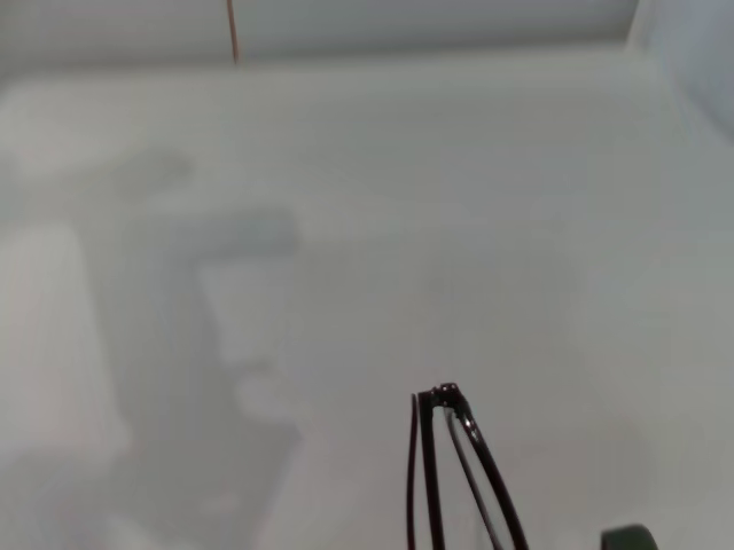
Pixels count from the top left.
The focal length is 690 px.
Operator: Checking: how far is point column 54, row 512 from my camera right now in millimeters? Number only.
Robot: 372
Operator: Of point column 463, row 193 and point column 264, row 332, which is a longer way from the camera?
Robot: point column 463, row 193
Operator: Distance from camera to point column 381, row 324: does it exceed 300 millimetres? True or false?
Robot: true
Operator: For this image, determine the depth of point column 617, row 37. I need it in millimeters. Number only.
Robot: 742
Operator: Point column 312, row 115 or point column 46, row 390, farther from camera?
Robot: point column 312, row 115
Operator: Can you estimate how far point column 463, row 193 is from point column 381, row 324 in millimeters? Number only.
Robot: 152
